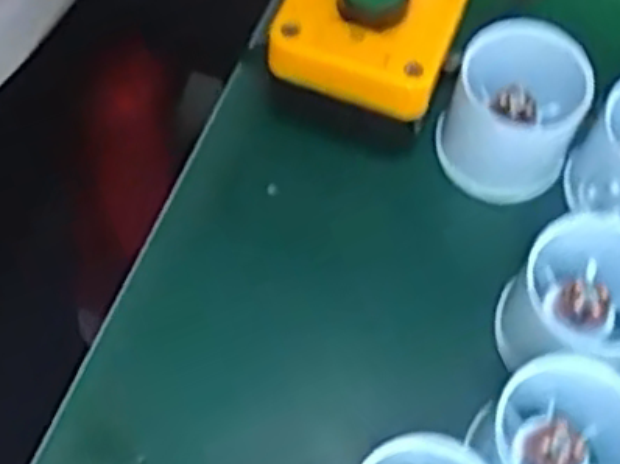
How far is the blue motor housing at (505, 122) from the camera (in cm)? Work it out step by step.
Edges: (548, 22), (483, 202)
Physical span ≈ 7.8 cm
Span in the image = √((548 - 483)² + (202 - 22)²) = 191 px
Focal length ≈ 970 px
Depth = focal length × physical span / span in the image = 970 × 7.8 / 191 = 39.6 cm
